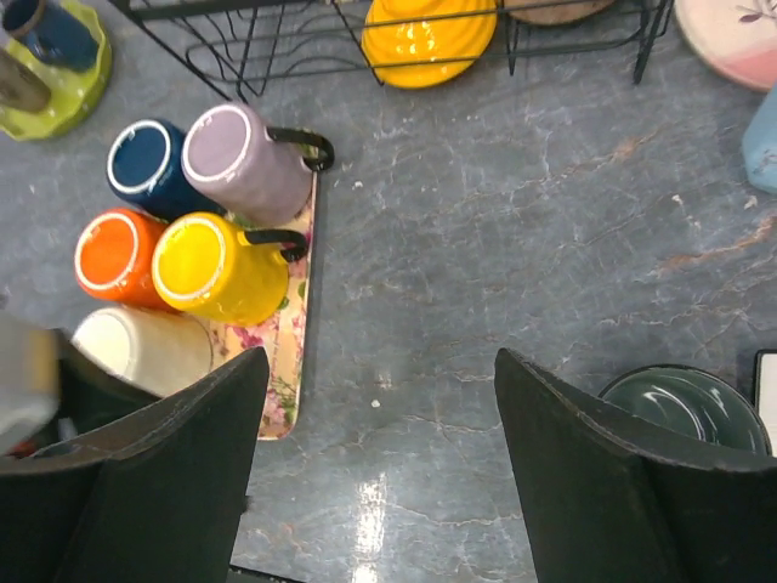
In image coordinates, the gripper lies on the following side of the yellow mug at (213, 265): right.
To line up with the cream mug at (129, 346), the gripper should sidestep left.
